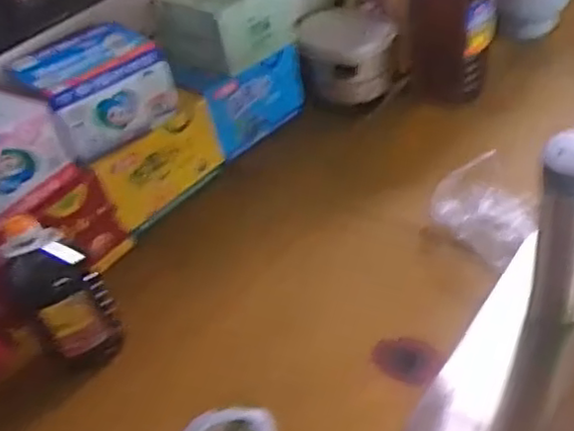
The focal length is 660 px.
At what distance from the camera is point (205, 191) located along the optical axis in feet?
6.015

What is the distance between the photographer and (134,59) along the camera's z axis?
64.56 inches

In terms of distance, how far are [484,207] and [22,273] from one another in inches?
37.83

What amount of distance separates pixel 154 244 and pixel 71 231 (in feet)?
0.662

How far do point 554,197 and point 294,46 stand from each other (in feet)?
4.923

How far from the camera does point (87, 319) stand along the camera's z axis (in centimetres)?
137.1

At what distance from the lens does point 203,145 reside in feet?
5.968

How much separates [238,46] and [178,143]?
29.6cm

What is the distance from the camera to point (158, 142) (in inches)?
67.57

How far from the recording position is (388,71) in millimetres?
2013

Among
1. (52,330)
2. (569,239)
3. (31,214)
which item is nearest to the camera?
(569,239)

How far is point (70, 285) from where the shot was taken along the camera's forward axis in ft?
4.454

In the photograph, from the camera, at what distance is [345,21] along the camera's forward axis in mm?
2016

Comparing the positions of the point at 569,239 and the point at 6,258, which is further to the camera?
the point at 6,258

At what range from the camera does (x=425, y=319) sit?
1669 millimetres

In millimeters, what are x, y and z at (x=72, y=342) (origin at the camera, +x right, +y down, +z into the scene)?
(-408, 252, 1353)

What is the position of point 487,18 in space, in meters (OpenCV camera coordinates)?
(0.552, -0.536, 1.815)

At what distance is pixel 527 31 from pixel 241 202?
1175mm

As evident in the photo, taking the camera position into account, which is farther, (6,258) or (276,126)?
(276,126)

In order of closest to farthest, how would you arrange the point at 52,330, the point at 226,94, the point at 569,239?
the point at 569,239, the point at 52,330, the point at 226,94

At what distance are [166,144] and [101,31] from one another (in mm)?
283

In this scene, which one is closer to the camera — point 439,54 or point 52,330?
point 52,330

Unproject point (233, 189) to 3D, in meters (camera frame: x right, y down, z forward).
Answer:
(-0.134, -0.065, 1.854)
